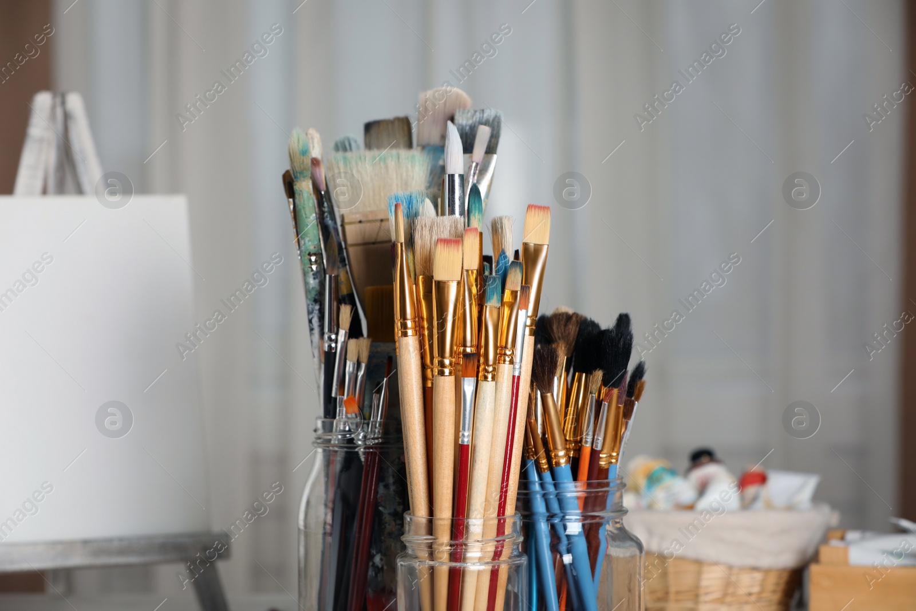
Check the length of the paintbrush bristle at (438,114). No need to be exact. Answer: 2 inches
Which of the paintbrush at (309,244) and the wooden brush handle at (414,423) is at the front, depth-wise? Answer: the wooden brush handle
